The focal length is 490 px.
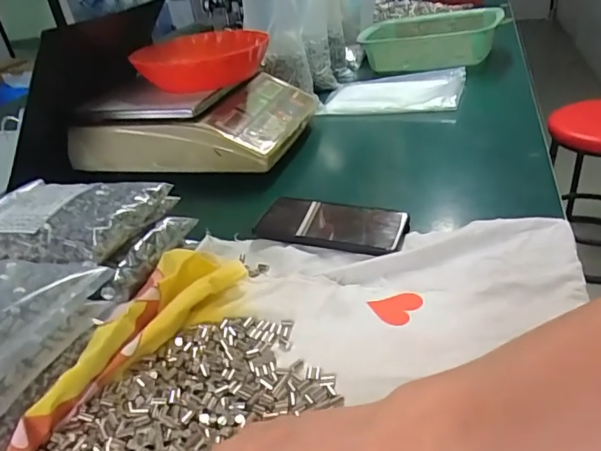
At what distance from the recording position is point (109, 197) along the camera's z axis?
0.478 meters

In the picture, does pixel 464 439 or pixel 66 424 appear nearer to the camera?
pixel 464 439

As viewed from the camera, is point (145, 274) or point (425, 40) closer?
point (145, 274)

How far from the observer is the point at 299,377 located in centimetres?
37.6

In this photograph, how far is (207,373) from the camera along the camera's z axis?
0.381 meters

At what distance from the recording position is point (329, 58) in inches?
40.52

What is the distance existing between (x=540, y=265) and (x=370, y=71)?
0.750 m

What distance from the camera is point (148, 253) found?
48.1 cm

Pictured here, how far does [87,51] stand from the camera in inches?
26.21

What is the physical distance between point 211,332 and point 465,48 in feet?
2.630

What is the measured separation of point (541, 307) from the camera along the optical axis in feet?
1.314

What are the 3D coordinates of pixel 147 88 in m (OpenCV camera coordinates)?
(-0.222, -0.199, 0.733)

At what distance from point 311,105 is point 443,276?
1.553ft

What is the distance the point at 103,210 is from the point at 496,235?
376 mm

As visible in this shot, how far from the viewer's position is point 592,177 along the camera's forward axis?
63.09 inches

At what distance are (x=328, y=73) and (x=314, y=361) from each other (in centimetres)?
75.5

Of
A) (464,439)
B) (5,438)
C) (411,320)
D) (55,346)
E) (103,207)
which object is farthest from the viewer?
(103,207)

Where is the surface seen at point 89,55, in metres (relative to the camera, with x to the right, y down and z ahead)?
(-0.277, -0.224, 0.669)

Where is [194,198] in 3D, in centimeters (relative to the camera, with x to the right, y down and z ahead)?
(-15.2, -3.8, 72.1)

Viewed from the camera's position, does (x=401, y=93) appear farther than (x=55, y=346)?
Yes

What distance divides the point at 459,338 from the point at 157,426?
9.05 inches

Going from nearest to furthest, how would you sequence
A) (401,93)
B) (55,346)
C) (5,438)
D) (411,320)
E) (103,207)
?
1. (5,438)
2. (55,346)
3. (411,320)
4. (103,207)
5. (401,93)

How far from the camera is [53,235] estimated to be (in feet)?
1.416
